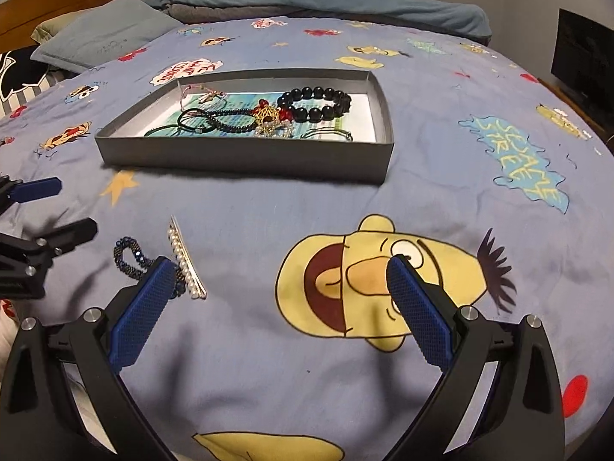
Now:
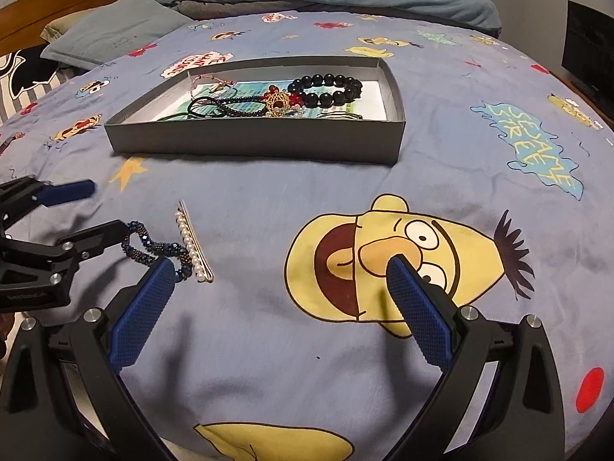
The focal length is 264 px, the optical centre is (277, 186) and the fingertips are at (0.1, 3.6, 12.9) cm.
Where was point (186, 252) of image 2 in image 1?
[179, 270]
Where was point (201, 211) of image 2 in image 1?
[193, 228]
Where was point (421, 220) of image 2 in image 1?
[406, 239]
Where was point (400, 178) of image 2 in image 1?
[387, 198]
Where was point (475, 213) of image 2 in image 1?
[459, 232]
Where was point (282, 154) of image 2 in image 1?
[273, 172]
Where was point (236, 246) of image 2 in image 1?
[228, 264]
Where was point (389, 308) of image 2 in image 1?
[376, 324]
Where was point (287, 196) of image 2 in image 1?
[278, 215]
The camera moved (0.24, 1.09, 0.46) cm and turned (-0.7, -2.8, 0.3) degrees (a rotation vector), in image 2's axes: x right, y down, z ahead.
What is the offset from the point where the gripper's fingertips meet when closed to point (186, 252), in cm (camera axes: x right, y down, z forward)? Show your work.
Same point in image 1: (179, 270)
Lens distortion: too large to triangulate
Depth by eye ≈ 16.4 cm
Right of the camera ≈ -6.1 cm
Down from the camera ≈ 4.4 cm
From the fingertips = (right, down, depth) - fingertips = (-6.1, 4.4, 16.4) - (0.1, 3.6, 12.9) = (-6.2, 0.8, 3.5) cm
Between the fingers? no
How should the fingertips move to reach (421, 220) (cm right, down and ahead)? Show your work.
Same point in image 1: (406, 239)
Lens distortion: too large to triangulate
Depth by eye ≈ 14.5 cm
Right of the camera ≈ 8.9 cm
Down from the camera ≈ 2.1 cm
From the fingertips = (right, down, depth) - fingertips = (8.9, 2.1, 14.5) - (0.1, 3.6, 12.9) = (8.8, -1.5, 1.6) cm
Between the fingers? no
